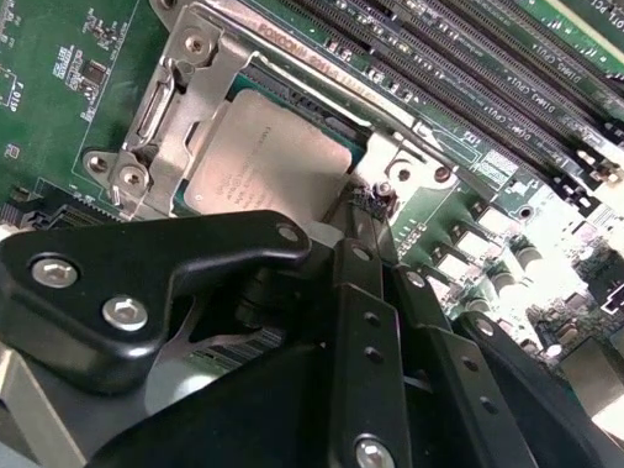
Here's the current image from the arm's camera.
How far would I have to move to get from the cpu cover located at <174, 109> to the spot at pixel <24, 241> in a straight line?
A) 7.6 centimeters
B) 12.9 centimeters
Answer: A
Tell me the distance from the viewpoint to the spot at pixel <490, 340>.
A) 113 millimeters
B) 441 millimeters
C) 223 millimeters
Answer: A
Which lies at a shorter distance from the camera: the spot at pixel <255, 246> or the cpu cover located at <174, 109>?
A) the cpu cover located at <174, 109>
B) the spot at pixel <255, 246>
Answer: B
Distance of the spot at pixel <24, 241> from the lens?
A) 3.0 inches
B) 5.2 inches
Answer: A
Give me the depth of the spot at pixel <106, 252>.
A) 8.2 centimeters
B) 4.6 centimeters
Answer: A
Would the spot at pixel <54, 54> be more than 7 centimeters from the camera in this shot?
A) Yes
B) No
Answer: A
